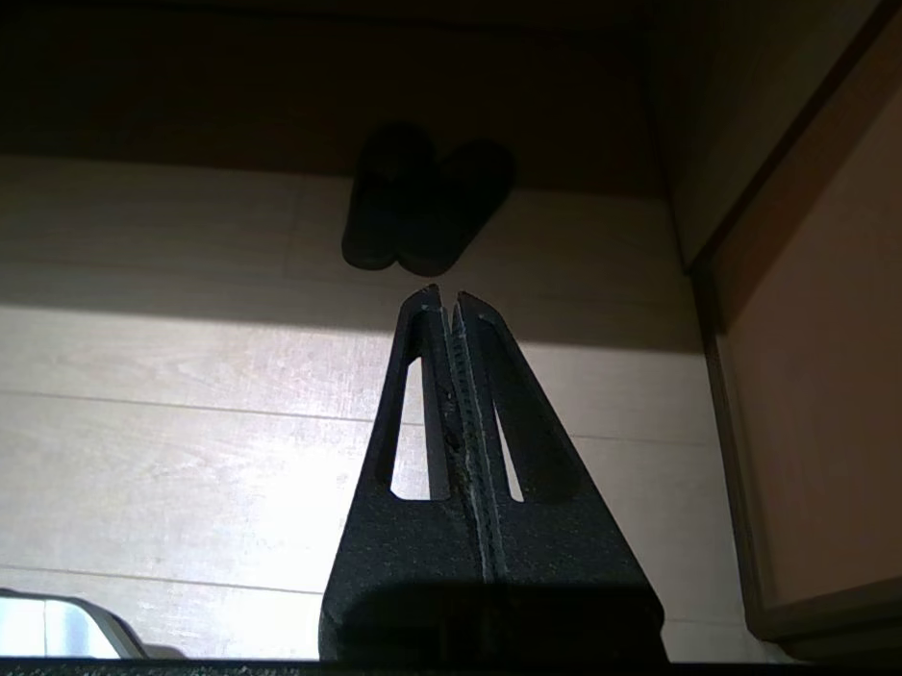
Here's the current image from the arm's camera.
The estimated depth of the slipper at (395, 167) from the camera is 893mm.
The physical width of the slipper at (395, 167) comes out to 113mm.
